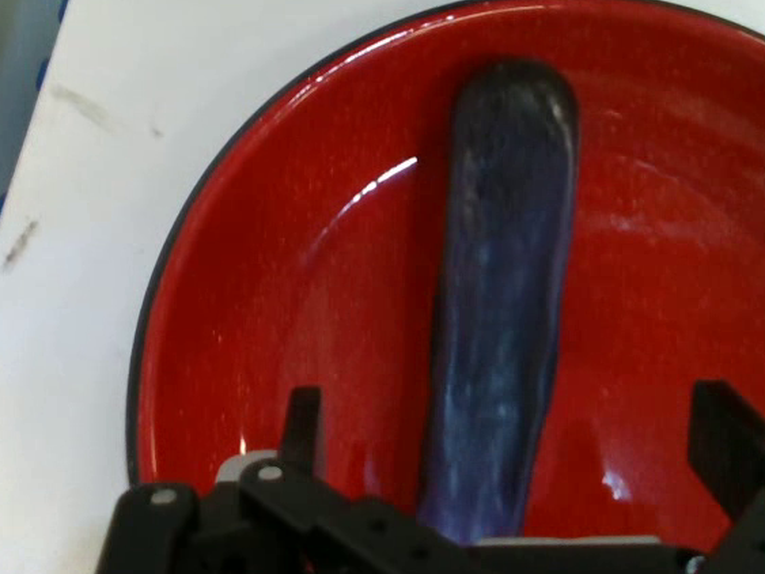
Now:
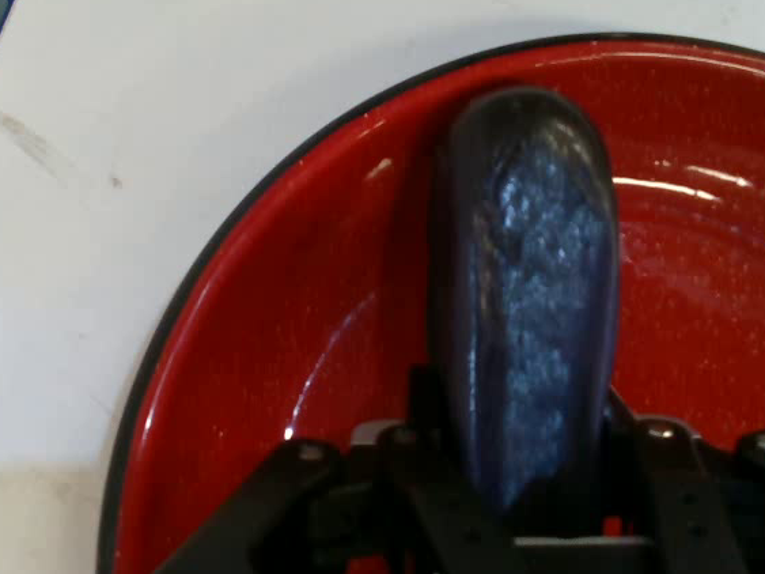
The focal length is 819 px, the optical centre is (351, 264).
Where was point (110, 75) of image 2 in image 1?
[145, 51]
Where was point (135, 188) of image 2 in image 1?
[171, 136]
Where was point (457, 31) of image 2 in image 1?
out of view
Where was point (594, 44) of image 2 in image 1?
moved
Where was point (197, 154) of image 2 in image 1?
[217, 105]
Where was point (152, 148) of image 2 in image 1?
[182, 104]
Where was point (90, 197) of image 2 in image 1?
[137, 146]
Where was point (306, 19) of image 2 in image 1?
out of view
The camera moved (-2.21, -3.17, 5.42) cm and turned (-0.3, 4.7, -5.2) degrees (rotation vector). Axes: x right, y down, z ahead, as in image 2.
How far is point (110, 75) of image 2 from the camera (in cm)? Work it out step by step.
Match in image 1: (145, 51)
Lens distortion: small
Corrected for the turn = (145, 51) rotated by (0.3, -4.7, 5.2) degrees = (93, 20)
Disparity in y = 20 − 75 = -55 px
Pixels from centre = 20 − 264 = -244 px
Depth = (focal length × move down − pixels from centre × move ahead) ÷ disparity = (819 × (-3.17) − (-244) × 5.42) ÷ (-55) = (-2596.23 − (-1322.48)) ÷ (-55) = -1273.75 ÷ (-55) = 23.2 cm
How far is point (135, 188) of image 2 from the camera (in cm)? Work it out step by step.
Match in image 1: (171, 136)
Lens distortion: small
Corrected for the turn = (171, 136) rotated by (0.3, -4.7, 5.2) degrees = (112, 110)
Disparity in y = 110 − 188 = -78 px
Pixels from centre = 110 − 264 = -154 px
Depth = (focal length × move down − pixels from centre × move ahead) ÷ disparity = (819 × (-3.17) − (-154) × 5.42) ÷ (-78) = (-2596.23 − (-834.68)) ÷ (-78) = -1761.55 ÷ (-78) = 22.6 cm
